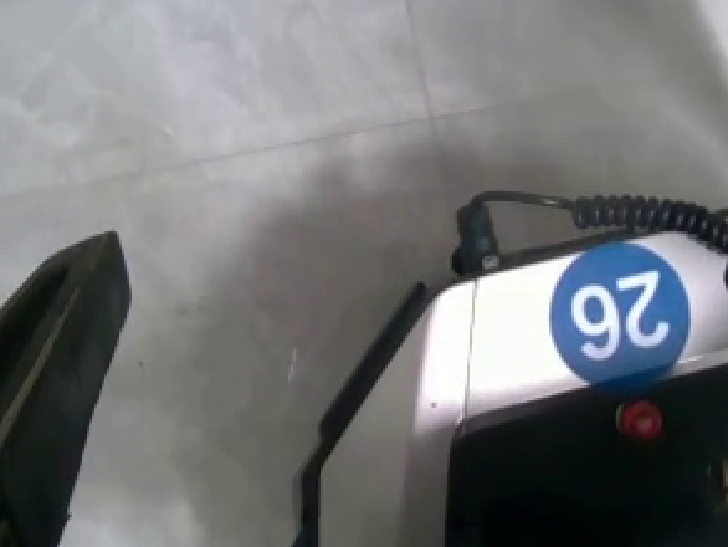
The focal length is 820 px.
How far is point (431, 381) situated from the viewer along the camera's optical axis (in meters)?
0.530

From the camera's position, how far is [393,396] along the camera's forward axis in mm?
531

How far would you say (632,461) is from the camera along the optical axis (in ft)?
1.760

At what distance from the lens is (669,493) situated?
21.09 inches

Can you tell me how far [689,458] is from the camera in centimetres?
53.6

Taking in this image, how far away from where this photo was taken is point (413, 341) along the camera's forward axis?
1.738 feet

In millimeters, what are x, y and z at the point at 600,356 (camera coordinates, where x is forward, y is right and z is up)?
(538, 157, -56)

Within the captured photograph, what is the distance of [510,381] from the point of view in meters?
0.533

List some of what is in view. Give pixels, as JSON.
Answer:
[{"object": "grey tiled floor", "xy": [227, 68]}]

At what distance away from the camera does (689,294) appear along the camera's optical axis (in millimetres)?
543

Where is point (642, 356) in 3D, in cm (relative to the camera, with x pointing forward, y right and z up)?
(54.0, 18.6, -5.6)
